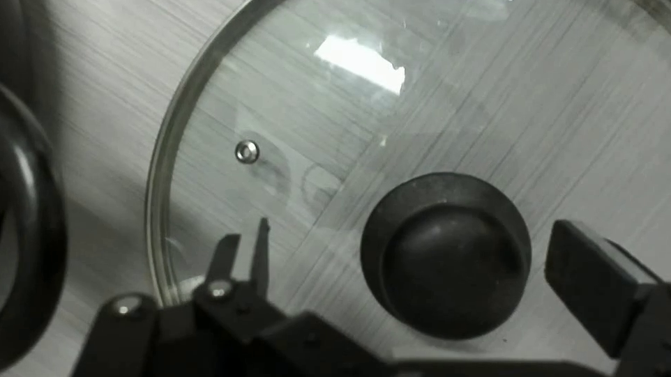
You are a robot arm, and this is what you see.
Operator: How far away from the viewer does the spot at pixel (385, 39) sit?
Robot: Around 20.6 centimetres.
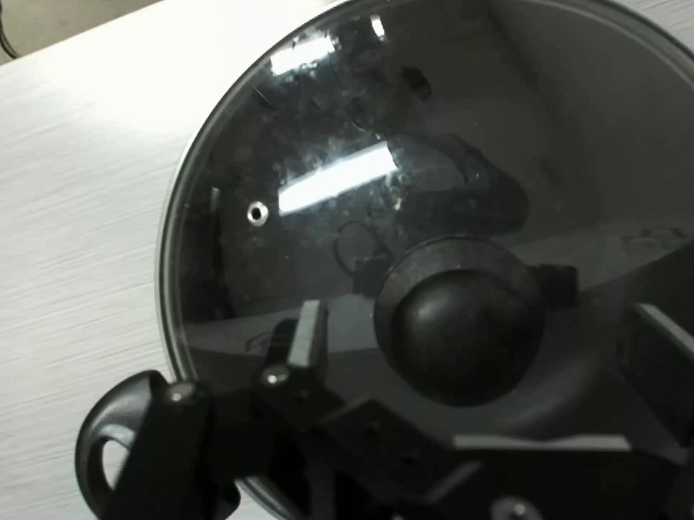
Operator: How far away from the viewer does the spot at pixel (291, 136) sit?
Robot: Around 20.6 centimetres.
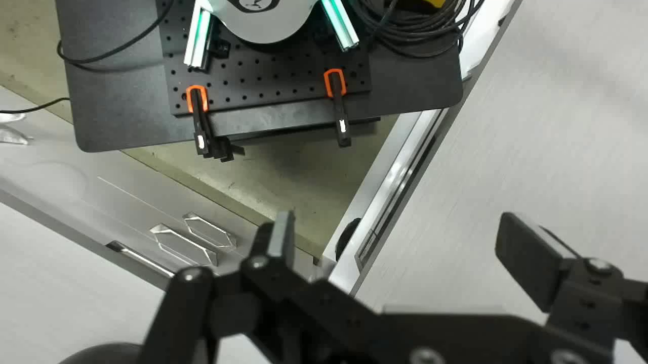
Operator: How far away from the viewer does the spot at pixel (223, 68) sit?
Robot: Around 55.4 centimetres.
